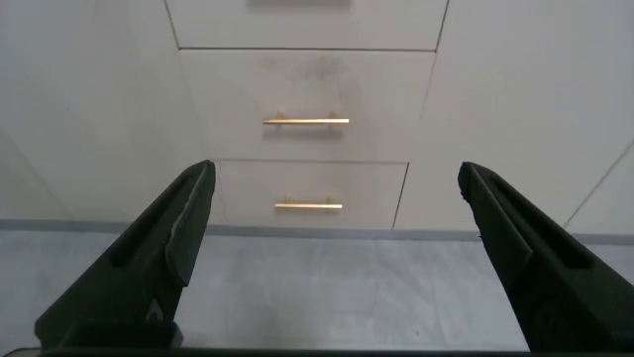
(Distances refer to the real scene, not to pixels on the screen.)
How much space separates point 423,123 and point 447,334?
45.9 cm

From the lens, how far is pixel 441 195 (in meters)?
0.682

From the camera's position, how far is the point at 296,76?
0.505 metres

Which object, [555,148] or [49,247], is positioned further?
[49,247]

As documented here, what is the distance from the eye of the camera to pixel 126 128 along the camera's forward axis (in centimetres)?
59.0

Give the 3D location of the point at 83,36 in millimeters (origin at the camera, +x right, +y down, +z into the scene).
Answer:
(-346, -214, 471)

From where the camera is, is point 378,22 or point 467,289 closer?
point 378,22

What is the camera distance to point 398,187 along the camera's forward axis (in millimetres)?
667

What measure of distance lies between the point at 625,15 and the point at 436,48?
248 millimetres

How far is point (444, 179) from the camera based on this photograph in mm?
650

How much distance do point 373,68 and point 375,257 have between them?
0.494 meters

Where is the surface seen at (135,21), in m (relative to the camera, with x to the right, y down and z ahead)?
(-0.259, -0.228, 0.455)

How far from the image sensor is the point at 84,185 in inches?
27.66

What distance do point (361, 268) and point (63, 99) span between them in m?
0.700

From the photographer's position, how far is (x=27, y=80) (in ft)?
1.725

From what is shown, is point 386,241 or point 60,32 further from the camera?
point 386,241

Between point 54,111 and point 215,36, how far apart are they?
1.134ft

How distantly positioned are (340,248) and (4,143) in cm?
74.9

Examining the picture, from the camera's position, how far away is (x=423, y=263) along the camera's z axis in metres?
0.806

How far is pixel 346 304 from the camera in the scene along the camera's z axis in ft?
2.412

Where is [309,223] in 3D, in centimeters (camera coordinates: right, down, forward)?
(-1.6, 10.2, 75.6)
